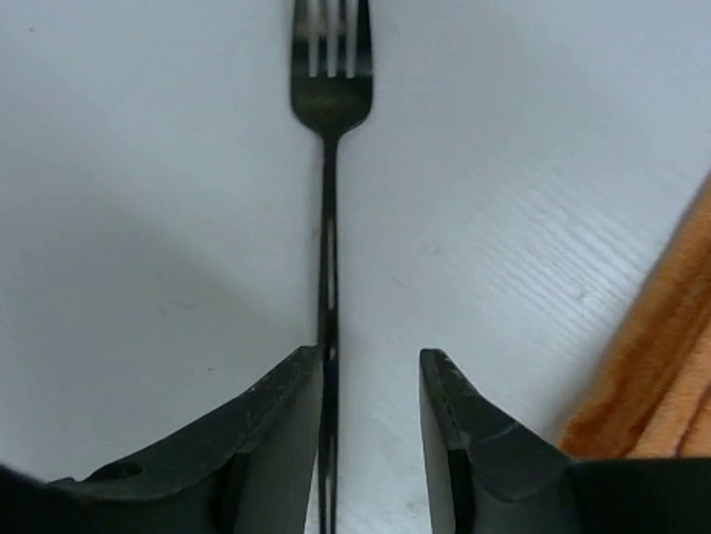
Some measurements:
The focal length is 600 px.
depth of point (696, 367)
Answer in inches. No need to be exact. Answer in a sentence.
From the viewpoint of this photo, point (696, 367) is 7 in away.
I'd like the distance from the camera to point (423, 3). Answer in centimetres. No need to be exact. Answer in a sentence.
Measured from the camera, point (423, 3) is 20 cm away.
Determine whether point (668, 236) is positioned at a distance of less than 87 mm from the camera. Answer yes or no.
No.
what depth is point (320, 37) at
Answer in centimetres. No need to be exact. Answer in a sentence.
In camera coordinates, point (320, 37) has a depth of 19 cm.
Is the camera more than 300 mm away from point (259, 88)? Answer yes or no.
No.
